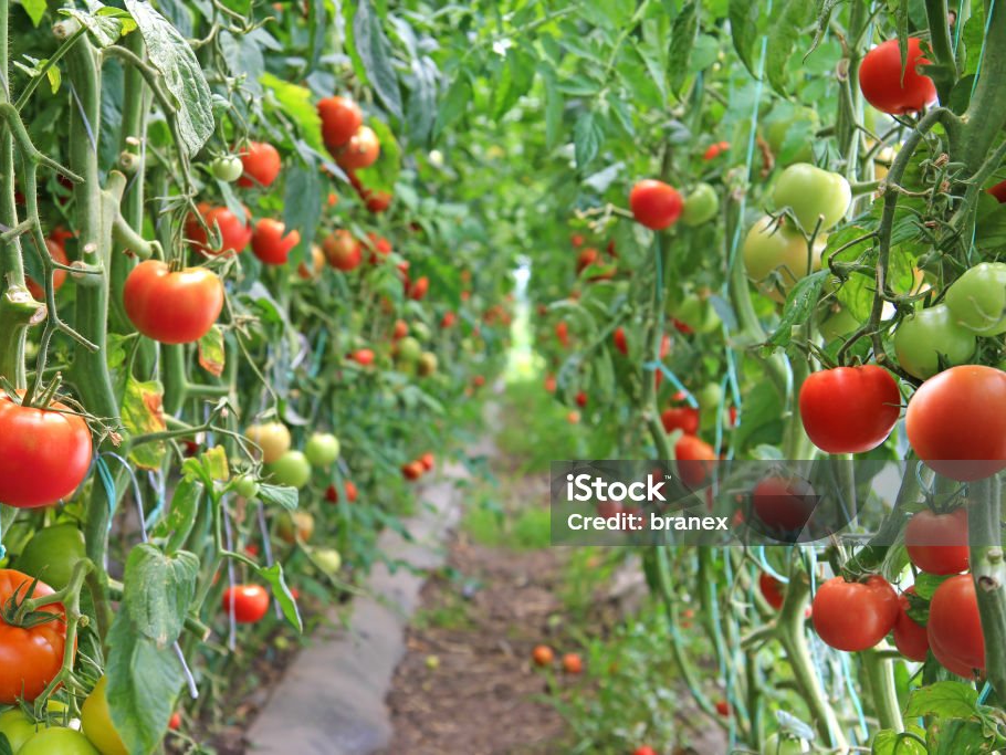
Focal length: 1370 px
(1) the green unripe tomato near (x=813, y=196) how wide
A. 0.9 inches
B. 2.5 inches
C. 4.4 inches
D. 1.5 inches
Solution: B.
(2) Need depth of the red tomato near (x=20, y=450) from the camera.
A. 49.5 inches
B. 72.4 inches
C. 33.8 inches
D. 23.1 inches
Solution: C.
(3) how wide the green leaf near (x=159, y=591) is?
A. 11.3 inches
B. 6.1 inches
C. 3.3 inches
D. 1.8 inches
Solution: D.
